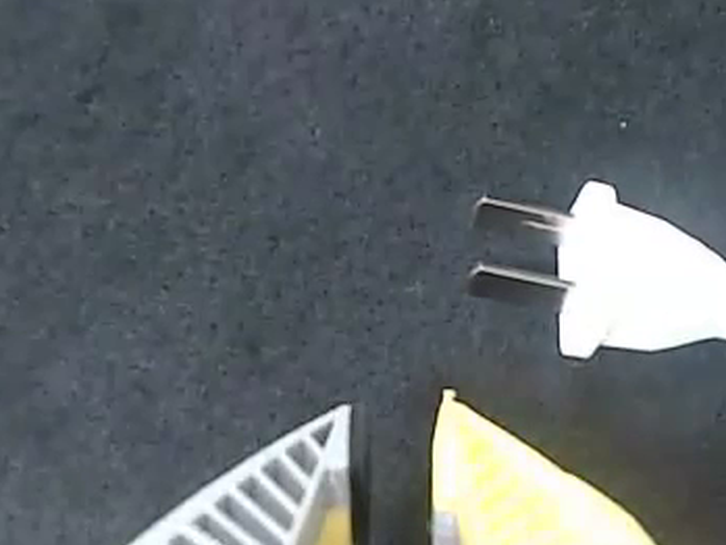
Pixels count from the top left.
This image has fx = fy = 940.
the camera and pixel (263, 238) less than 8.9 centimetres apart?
No.
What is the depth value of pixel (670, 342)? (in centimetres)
13.1
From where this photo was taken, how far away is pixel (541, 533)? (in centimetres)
10.2
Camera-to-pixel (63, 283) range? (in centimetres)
14.8
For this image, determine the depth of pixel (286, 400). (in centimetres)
14.3
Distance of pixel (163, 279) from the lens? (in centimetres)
14.7
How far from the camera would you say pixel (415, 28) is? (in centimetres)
14.9
